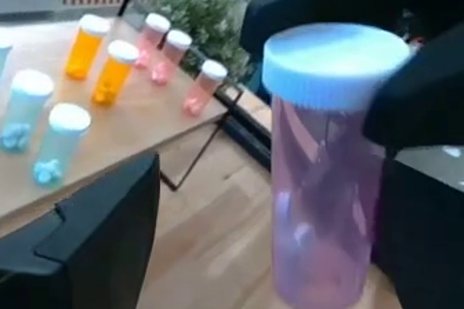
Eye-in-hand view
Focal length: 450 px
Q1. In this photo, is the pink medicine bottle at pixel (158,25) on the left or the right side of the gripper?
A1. left

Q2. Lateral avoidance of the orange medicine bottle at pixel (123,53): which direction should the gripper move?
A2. right

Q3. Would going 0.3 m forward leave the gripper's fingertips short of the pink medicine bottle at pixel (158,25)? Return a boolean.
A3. True

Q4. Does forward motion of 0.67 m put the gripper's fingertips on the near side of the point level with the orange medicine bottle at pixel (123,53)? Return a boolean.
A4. False

